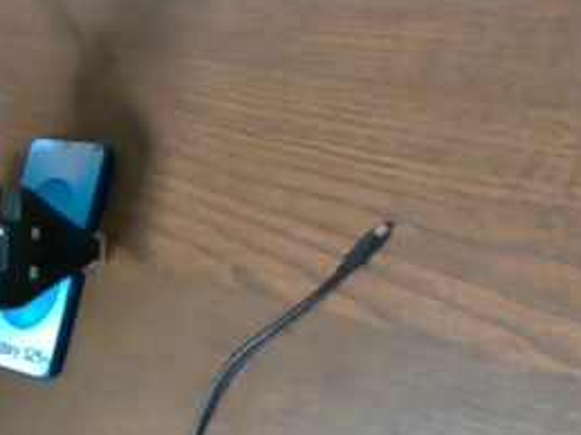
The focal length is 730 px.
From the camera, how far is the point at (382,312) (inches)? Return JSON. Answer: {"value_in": 14.8}
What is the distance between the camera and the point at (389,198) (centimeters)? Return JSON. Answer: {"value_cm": 39.1}
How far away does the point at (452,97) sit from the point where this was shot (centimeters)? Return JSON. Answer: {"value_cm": 38.8}
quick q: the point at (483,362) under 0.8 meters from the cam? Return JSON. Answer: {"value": true}
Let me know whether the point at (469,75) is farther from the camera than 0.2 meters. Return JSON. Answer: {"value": true}
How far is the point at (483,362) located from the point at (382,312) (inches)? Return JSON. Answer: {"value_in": 2.4}
